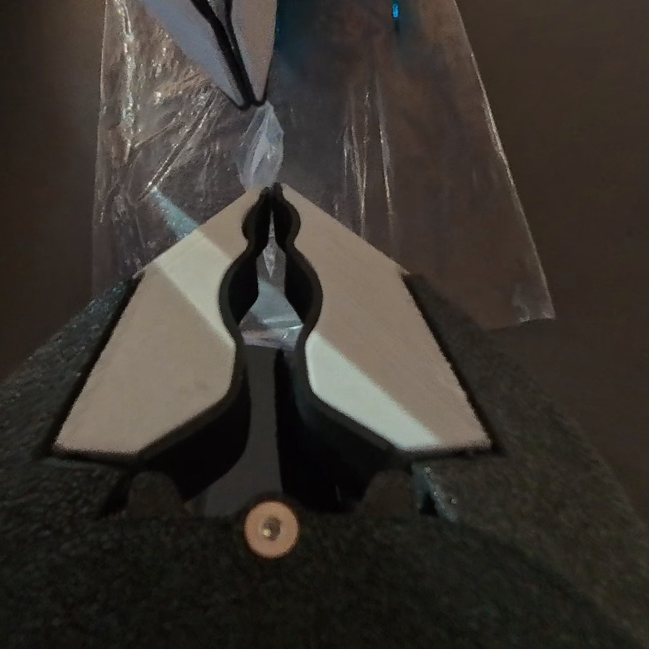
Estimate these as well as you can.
How far back from the lens is the large bag near (382, 103) (centimeters)? Return JSON. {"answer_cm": 17.9}
Please tell me the depth of the point at (180, 222) as seen from the camera. (Unit: centimeters) Return JSON. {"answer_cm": 18.8}
distance camera the point at (105, 42)
(Unit: centimeters) Return JSON. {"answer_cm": 21.6}
What is the true 3D distance from the large bag near (382, 103) to the point at (180, 222) (centimeters)? Return JSON. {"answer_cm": 9.9}
How far away from the viewer does the point at (248, 489) sit (centimeters)? Return JSON. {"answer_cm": 16.6}
how about the point at (358, 36), is it farther than 30 centimetres from the camera
Return JSON. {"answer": false}
Quick one: the point at (298, 109) or the point at (175, 339), which is farther out from the camera? Return JSON. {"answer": "point at (298, 109)"}
How long would a straight line from the point at (497, 139) to the point at (105, 42) be (centimeters)? Return JSON. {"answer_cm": 20.8}
